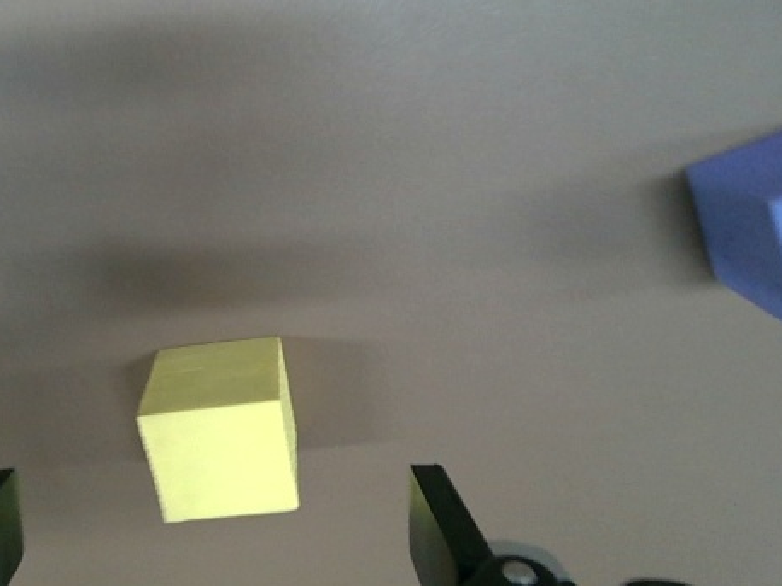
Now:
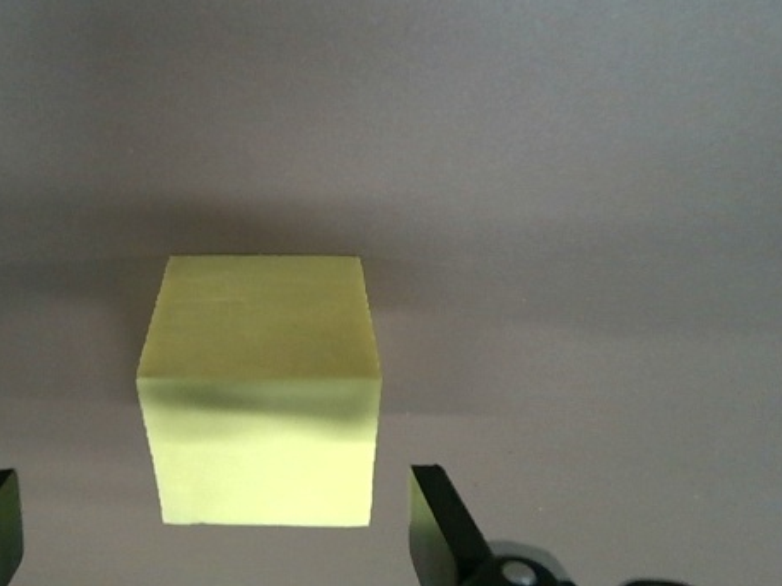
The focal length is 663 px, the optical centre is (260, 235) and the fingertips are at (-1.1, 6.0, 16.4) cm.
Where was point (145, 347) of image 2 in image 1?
[143, 400]
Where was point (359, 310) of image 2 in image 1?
[275, 364]
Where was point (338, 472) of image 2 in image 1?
[271, 469]
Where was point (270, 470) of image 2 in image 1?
[228, 473]
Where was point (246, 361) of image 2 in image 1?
[203, 399]
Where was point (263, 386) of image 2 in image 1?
[214, 413]
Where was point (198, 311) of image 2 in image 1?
[176, 378]
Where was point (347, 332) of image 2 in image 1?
[265, 377]
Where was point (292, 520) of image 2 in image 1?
[249, 510]
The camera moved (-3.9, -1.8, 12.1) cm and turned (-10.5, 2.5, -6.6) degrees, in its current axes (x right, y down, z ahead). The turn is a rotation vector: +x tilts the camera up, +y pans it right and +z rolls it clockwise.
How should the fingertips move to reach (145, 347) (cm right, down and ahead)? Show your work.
Same point in image 1: (143, 400)
Lens distortion: small
Without the rotation = (143, 400) rotated by (10.5, -2.5, 6.6) degrees = (105, 261)
Shift in y = 261 - 347 = -86 px
Pixels from centre = 261 - 235 = 26 px
Depth = (focal length * move down - pixels from centre * move ahead) / shift = (663 * (-1.8) - 26 * 12.1) / (-86) = (-1193.4 - 314.6) / (-86) = -1508 / (-86) = 17.5 cm
Right of the camera = (x - centre x) * depth / focal length = (145 - 260) * 17.5 / 663 = -3.0 cm
Down from the camera = (y - centre y) * depth / focal length = (347 - 235) * 17.5 / 663 = 3.0 cm
From the fingertips = (right, down, depth) - fingertips = (-3.0, 3.0, 17.5) - (-1.1, 6.0, 16.4) = (-1.9, -3.0, 1.1) cm
Would the fingertips close on that exact spot? no
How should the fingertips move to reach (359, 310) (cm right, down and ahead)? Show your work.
Same point in image 1: (275, 364)
Lens distortion: small
Without the rotation = (275, 364) rotated by (10.5, -2.5, 6.6) degrees = (238, 240)
Shift in x = 238 - 359 = -121 px
Pixels from centre = 238 - 260 = -22 px
Depth = (focal length * move right - pixels from centre * move ahead) / shift = (663 * (-3.9) - (-22) * 12.1) / (-121) = (-2585.7 - (-266.2)) / (-121) = -2319.5 / (-121) = 19.2 cm
Right of the camera = (x - centre x) * depth / focal length = (359 - 260) * 19.2 / 663 = 2.9 cm
Down from the camera = (y - centre y) * depth / focal length = (310 - 235) * 19.2 / 663 = 2.2 cm
From the fingertips = (right, down, depth) - fingertips = (2.9, 2.2, 19.2) - (-1.1, 6.0, 16.4) = (4.0, -3.8, 2.8) cm
Would the fingertips close on that exact spot? no
